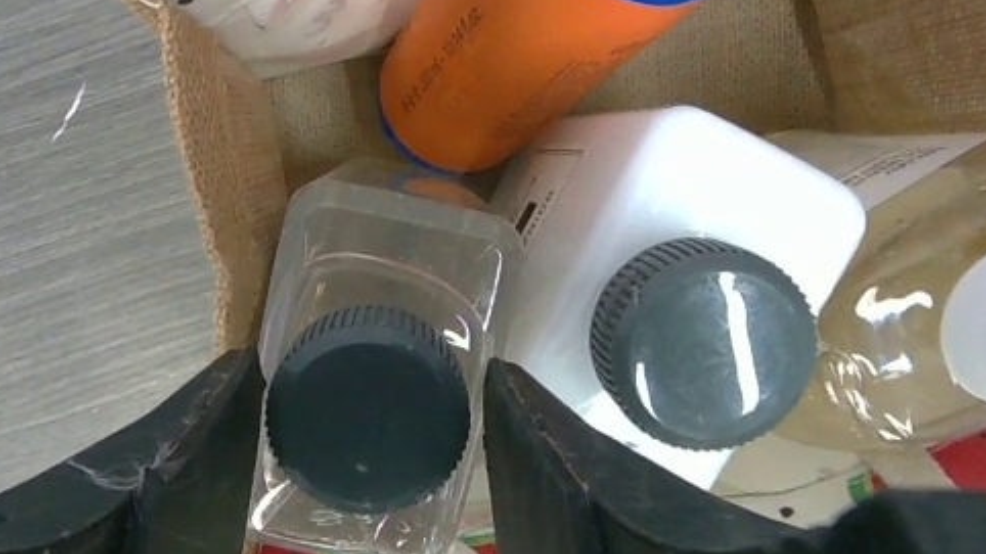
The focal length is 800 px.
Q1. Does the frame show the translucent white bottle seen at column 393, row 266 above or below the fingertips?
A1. above

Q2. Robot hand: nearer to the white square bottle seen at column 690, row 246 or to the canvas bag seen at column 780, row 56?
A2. the white square bottle

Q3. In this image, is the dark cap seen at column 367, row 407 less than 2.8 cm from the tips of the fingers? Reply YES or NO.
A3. YES

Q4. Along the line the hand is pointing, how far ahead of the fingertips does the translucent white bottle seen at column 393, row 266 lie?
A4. 1.9 cm

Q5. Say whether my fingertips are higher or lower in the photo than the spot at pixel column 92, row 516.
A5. higher

